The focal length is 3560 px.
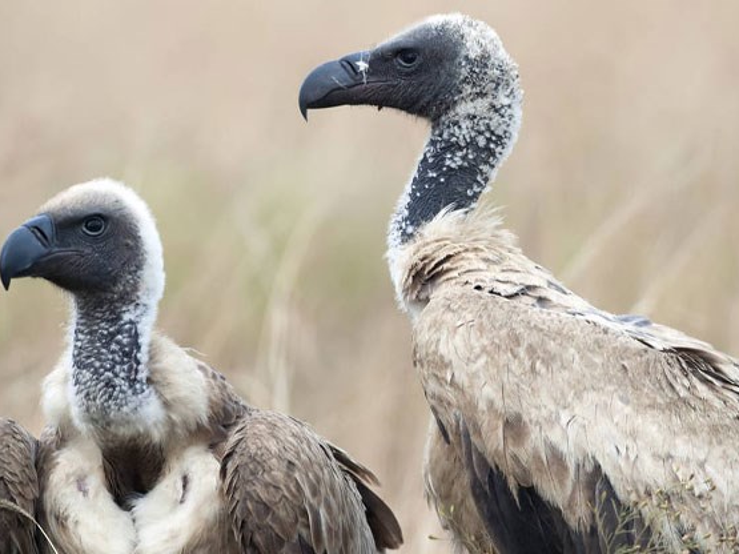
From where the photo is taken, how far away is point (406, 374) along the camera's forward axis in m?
17.2

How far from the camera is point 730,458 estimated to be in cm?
990

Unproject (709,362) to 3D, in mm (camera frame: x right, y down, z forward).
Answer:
(1005, 254, 10553)

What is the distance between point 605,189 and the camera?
841 inches

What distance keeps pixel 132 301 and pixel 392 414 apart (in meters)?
5.38

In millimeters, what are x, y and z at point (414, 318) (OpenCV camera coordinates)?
(143, 132, 11258)

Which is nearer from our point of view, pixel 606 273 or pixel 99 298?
pixel 99 298

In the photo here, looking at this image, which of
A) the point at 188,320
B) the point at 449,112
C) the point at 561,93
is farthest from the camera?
the point at 561,93

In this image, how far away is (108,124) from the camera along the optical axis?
73.5 ft

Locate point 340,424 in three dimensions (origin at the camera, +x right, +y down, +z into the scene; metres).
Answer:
(-0.14, 0.70, 16.84)

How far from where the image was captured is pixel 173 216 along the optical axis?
20174 mm

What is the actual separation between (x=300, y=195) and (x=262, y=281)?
127 inches

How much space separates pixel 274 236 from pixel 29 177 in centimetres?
185

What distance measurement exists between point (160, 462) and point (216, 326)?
5161 millimetres

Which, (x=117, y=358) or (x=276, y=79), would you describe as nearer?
(x=117, y=358)

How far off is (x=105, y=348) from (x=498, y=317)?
141cm

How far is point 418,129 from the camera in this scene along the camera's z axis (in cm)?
2217

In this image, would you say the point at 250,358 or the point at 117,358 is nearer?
the point at 117,358

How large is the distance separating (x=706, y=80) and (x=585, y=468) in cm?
1430

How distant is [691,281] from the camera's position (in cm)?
1928

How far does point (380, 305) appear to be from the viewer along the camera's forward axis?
68.5ft

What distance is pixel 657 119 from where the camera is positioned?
2357 cm

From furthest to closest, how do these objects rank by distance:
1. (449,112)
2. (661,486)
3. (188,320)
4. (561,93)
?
(561,93), (188,320), (449,112), (661,486)
